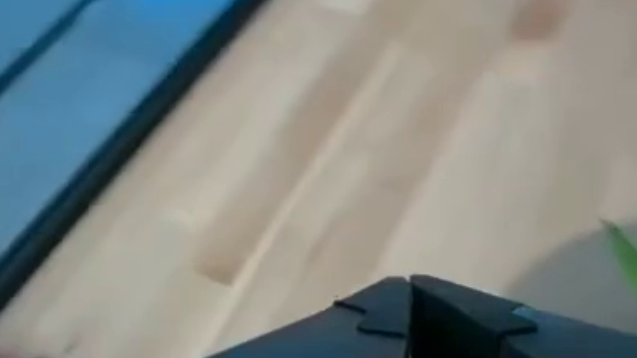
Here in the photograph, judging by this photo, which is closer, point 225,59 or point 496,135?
point 496,135

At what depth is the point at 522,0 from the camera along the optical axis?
1.808 feet

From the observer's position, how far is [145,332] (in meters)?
0.389

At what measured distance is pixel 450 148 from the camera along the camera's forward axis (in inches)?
17.94

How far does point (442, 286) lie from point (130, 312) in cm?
35.3

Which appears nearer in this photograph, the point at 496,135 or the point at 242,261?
the point at 242,261

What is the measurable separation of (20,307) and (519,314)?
0.429 metres

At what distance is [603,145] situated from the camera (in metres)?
0.443

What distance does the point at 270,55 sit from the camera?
1.763 feet

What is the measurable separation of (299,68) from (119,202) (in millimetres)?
207

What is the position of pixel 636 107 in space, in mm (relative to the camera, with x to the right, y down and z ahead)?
(286, -64, 462)

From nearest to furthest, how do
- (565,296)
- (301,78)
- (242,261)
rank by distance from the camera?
(565,296), (242,261), (301,78)

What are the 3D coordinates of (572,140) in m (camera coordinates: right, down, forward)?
(0.220, -0.033, 0.448)

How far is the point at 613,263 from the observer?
15.04 inches

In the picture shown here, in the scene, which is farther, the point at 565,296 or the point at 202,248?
the point at 202,248

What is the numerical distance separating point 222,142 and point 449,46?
0.237 m

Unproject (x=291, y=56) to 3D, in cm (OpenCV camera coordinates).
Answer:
(-2.5, -11.9, 53.4)

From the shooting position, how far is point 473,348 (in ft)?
0.229

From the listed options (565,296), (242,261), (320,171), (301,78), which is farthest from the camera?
(301,78)

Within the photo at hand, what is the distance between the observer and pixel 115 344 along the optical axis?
15.21 inches

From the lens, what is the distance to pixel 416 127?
472 millimetres

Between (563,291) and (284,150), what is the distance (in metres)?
0.254

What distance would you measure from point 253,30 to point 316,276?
28.2 centimetres
